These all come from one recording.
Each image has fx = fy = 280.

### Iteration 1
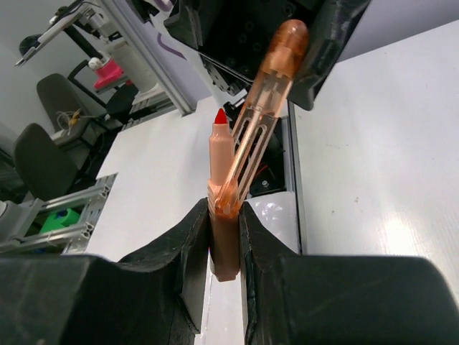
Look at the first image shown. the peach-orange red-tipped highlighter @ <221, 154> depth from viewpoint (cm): 11.5

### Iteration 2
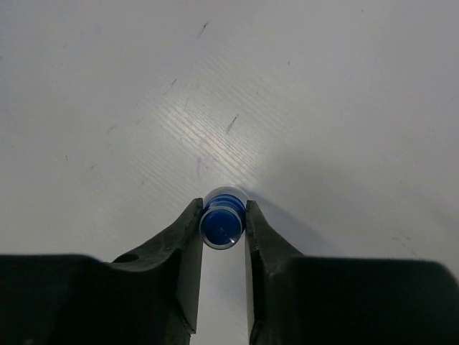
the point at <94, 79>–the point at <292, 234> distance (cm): 22.2
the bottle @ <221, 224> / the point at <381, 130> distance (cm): 17.4
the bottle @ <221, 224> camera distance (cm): 11.8
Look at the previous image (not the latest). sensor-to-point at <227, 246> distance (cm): 12.6
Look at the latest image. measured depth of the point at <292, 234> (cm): 23.3
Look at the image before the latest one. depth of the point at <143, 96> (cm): 106.5
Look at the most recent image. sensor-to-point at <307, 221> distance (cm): 23.2
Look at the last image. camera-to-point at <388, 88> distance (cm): 22.7
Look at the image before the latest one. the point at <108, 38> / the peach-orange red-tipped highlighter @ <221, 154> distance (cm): 98.3
